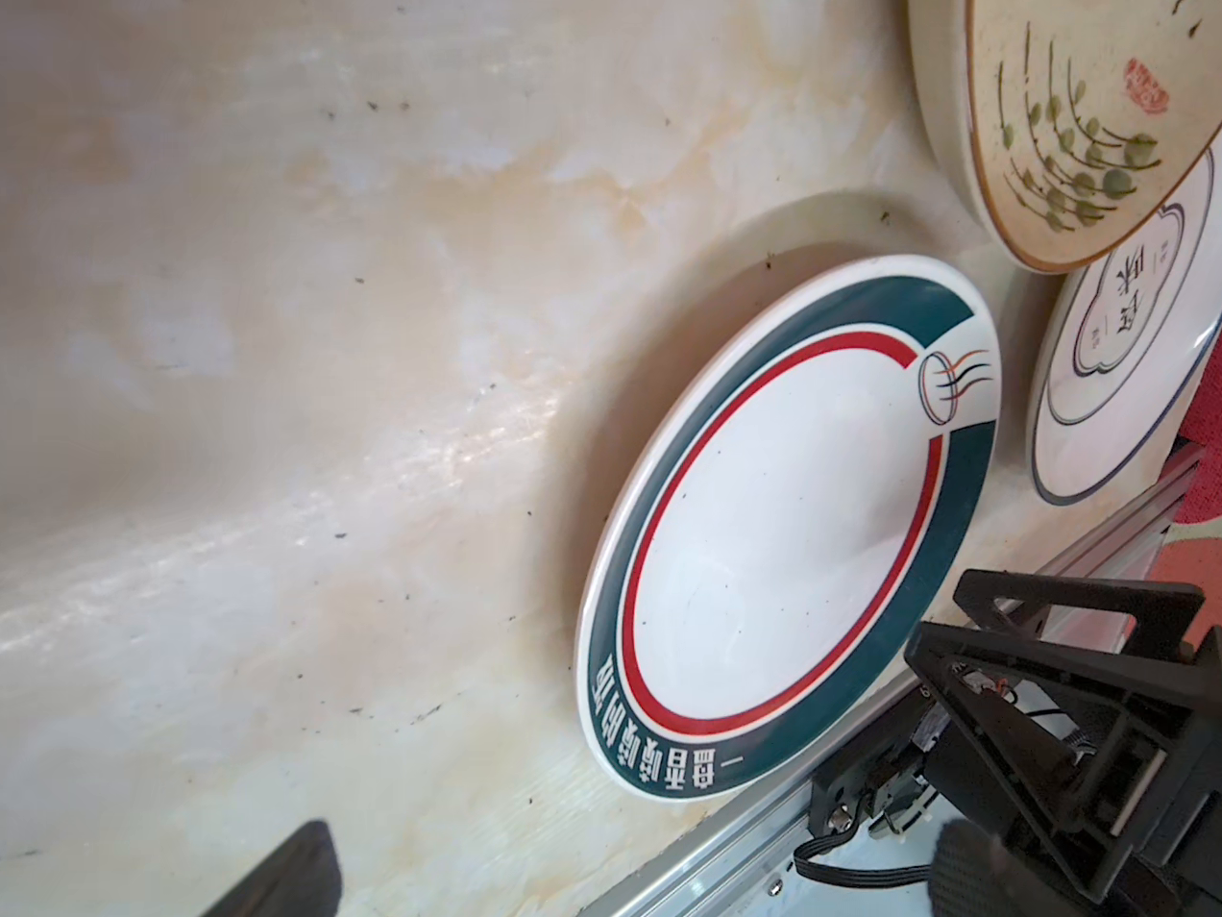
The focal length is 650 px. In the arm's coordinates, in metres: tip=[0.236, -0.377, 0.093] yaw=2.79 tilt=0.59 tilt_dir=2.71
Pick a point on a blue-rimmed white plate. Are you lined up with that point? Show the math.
Blue-rimmed white plate: at (1168, 318)
Going straight down, the gripper lands at: (440, 568)
Gap right in the picture ≈ 0.365 m
Gap up in the picture ≈ 0.001 m
Picture right, in the arm's axes = (cos(yaw), sin(yaw)) = (cos(2.79), sin(2.79)) = (-0.939, 0.344)
Picture up, in the arm's axes = (-sin(yaw), cos(yaw)) = (-0.344, -0.939)
Move = gap right * picture right + gap up * picture up = 0.365 * (-0.939, 0.344) + 0.001 * (-0.344, -0.939) = (-0.343, 0.125) m
Goal = tip + move = (0.236, -0.377) + (-0.343, 0.125) = (-0.107, -0.252) m
Distance to move = sqrt((-0.343)^2 + 0.125^2) = 0.365 m
Lined up (within 0.02 m)? 0.365 >= 0.02, so no
